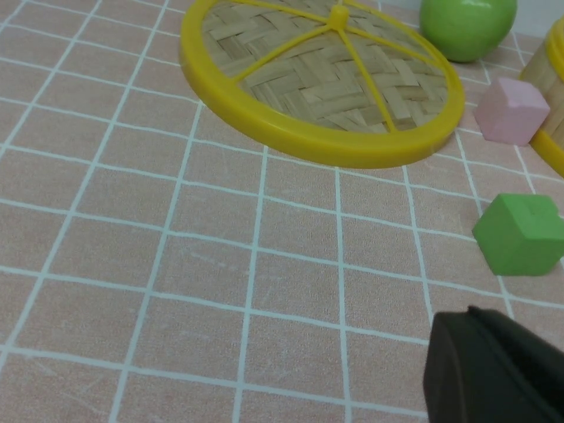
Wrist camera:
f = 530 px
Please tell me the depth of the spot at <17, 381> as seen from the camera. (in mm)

195

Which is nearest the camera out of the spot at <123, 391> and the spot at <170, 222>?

spot at <123, 391>

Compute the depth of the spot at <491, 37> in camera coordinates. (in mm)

463

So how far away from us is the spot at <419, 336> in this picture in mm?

262

